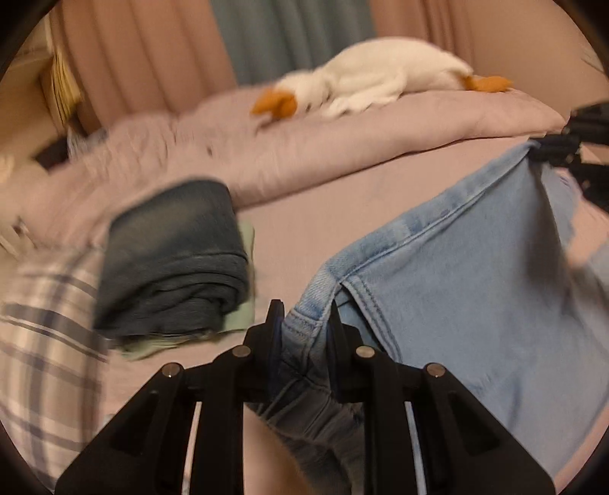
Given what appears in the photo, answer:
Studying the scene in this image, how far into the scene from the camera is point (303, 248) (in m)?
0.39

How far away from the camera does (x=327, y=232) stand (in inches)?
15.65

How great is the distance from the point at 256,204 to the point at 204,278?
0.28m

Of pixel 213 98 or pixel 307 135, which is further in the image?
pixel 213 98

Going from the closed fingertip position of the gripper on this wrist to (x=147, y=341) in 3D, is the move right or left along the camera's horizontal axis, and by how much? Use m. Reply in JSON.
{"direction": "left", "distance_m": 0.266}

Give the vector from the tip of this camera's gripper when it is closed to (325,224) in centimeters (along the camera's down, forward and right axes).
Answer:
(-7.9, 28.1, 3.6)

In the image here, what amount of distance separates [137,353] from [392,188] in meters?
0.56

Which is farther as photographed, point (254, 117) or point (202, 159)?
point (254, 117)

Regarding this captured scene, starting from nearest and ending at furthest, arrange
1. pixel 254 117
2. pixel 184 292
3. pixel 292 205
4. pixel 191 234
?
pixel 184 292, pixel 191 234, pixel 292 205, pixel 254 117

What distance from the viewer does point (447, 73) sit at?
491mm

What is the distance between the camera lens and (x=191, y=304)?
0.25 meters

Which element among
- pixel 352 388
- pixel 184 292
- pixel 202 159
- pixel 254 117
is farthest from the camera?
pixel 254 117

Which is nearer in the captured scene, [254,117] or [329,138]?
[329,138]

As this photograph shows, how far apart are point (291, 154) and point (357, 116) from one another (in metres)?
0.21

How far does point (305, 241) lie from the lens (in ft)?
1.30

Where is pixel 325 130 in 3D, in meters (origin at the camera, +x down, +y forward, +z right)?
(-0.293, 0.522, 0.050)

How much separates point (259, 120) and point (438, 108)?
573mm

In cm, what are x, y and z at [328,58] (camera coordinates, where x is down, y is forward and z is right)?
(-94.0, 87.1, 11.5)

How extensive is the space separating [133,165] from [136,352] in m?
0.57

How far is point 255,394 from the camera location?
6.7cm

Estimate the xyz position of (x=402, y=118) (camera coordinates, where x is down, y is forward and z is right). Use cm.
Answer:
(-32.8, 48.4, 24.2)

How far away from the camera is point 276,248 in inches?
15.70

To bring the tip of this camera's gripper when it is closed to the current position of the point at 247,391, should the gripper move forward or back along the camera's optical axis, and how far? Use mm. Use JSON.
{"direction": "back", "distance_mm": 64}

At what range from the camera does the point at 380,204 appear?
16.22 inches

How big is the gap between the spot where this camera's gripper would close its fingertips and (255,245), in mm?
299

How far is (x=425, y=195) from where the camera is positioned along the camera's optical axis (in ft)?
1.30

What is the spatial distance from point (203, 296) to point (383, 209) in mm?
323
